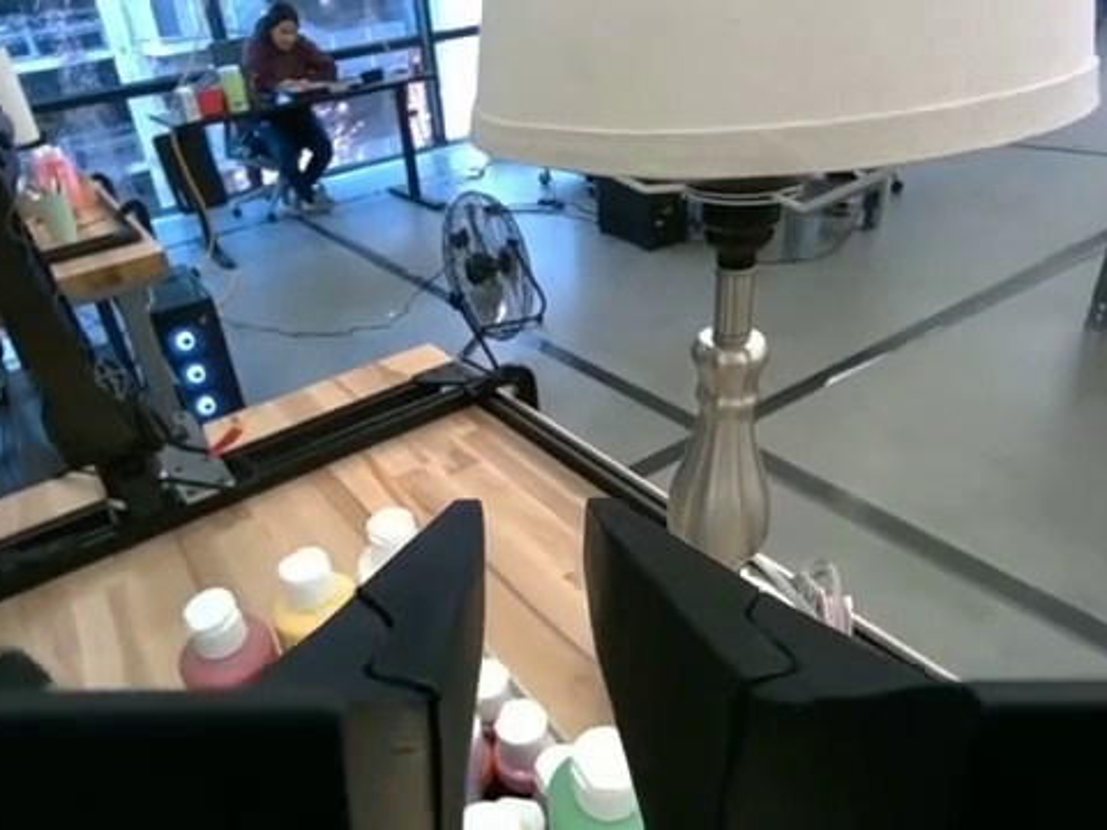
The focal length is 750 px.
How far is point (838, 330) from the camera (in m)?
2.770
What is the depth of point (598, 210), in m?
4.010
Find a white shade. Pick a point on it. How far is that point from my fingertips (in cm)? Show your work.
Where the fingertips would meet: at (552, 536), depth: about 10.9 cm
White shade: at (633, 88), depth: about 24.6 cm
Ahead = object depth - fingertip depth = 24.6 - 10.9 = 13.7 cm
Right of the fingertips: about 4.0 cm
Down from the fingertips: about -12.4 cm
Straight-line distance = sqrt(ahead^2 + right^2 + down^2) = sqrt(13.7^2 + 4.0^2 + (-12.4)^2) = 18.9 cm
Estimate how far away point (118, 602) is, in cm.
64.2
